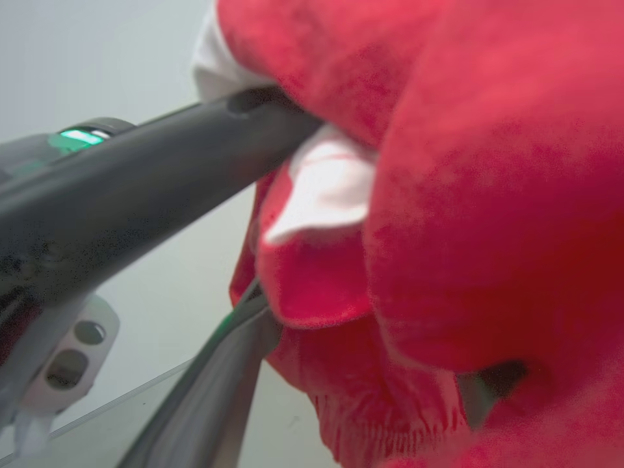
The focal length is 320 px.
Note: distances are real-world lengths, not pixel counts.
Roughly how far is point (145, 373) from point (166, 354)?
0.053 meters

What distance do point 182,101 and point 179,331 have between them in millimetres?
443

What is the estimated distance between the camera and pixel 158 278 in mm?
628

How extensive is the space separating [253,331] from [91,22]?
0.596 metres

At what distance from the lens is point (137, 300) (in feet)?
2.041

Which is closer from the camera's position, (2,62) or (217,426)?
(217,426)

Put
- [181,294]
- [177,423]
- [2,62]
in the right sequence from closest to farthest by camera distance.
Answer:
1. [177,423]
2. [2,62]
3. [181,294]

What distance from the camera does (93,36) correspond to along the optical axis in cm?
47.8

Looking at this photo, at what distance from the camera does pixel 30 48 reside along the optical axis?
1.572 feet

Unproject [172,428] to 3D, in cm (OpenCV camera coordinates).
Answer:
(-2.5, 3.5, 5.9)

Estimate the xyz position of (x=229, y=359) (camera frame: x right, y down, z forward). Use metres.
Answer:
(-0.018, 0.028, 0.074)

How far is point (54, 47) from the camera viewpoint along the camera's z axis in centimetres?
48.4

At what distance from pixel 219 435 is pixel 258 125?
6.4cm

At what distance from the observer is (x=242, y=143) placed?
73 millimetres

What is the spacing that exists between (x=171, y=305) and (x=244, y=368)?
64.9 cm

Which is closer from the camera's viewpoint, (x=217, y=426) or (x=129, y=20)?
(x=217, y=426)

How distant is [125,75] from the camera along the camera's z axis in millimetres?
498

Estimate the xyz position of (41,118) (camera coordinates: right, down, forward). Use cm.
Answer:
(-40.0, -17.1, 49.6)

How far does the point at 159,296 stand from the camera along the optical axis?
64.1 cm

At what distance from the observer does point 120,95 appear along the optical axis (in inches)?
19.85

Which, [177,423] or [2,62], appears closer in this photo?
[177,423]

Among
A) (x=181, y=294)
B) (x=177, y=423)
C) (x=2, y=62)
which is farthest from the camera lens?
(x=181, y=294)

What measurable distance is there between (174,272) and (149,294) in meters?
0.058
